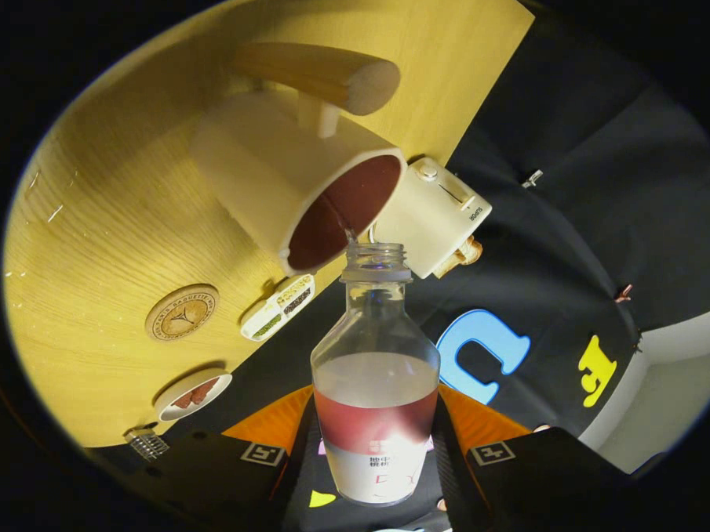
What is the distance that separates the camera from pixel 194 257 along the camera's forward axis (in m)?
0.192

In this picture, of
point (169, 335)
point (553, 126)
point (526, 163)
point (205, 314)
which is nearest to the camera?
point (169, 335)

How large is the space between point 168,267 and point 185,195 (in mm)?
70

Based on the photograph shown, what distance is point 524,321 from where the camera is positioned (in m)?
0.723

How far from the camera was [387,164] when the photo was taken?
0.381ft

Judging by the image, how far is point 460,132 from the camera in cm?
48.2

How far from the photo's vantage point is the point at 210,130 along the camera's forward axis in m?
0.104

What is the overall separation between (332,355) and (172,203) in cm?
15.2

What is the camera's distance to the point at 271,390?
0.582 meters

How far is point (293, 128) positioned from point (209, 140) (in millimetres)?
58

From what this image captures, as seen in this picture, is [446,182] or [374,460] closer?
[374,460]

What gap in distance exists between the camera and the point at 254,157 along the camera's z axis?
88 mm

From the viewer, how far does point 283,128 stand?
0.288ft

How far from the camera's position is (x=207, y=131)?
10.6 cm

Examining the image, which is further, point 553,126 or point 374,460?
point 553,126

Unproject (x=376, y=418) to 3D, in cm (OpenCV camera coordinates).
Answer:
(0.7, 7.1, 8.8)

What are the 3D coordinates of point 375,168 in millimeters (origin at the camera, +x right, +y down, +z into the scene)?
(10, -59, 127)

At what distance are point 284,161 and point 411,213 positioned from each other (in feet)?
1.084

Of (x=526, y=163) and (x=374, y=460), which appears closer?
(x=374, y=460)

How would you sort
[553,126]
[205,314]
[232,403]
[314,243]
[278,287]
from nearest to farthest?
1. [314,243]
2. [205,314]
3. [278,287]
4. [232,403]
5. [553,126]

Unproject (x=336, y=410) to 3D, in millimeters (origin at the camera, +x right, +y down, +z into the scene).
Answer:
(-10, 72, 95)

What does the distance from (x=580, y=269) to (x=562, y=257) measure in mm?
138

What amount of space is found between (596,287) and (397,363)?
1331mm
